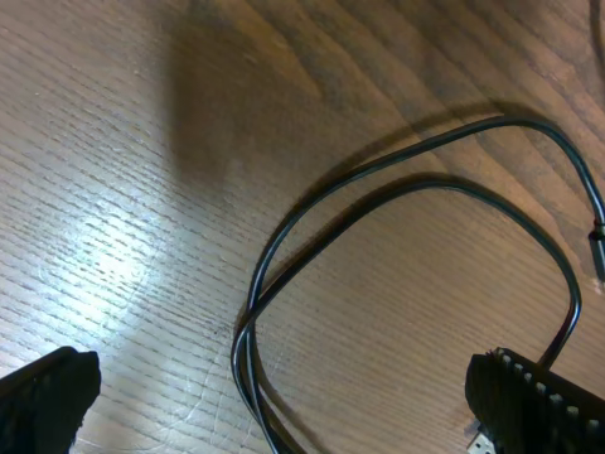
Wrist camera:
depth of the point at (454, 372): 22.0 centimetres
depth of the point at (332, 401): 21.1 centimetres
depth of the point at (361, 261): 19.1 centimetres
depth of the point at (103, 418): 19.1 centimetres
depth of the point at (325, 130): 17.0 centimetres
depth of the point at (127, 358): 18.4 centimetres
